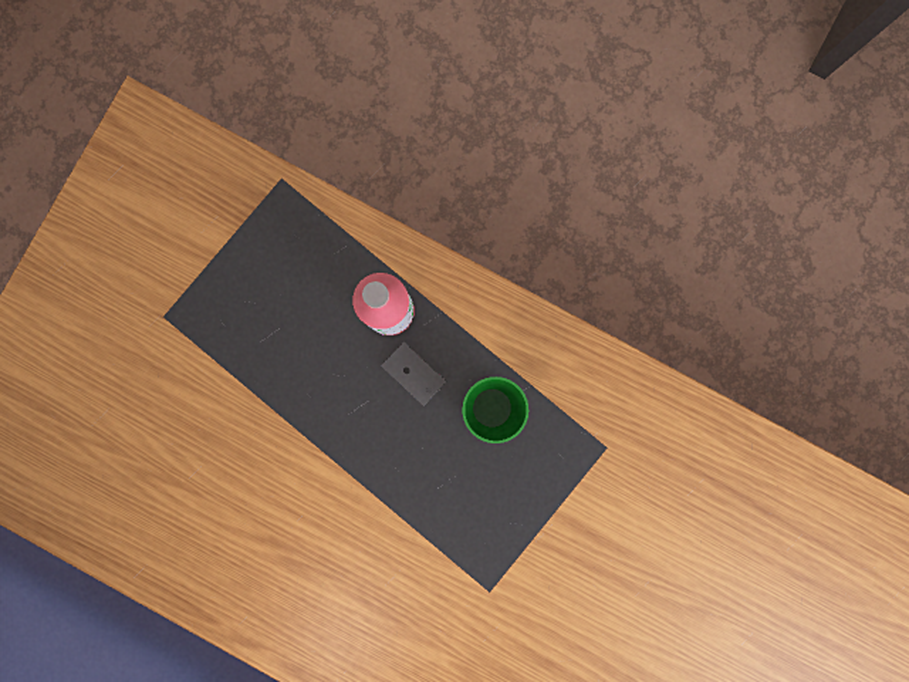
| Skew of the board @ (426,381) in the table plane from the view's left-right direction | 43 degrees |
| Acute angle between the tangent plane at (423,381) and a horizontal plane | 2 degrees |
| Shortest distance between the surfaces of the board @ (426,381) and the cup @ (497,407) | 4.2 cm |
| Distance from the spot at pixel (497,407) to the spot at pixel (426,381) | 10.4 cm |
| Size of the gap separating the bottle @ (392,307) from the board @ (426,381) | 1.3 cm |
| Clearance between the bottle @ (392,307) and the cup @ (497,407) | 12.0 cm |
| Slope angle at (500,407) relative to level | 1 degree |
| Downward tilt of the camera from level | 87 degrees |
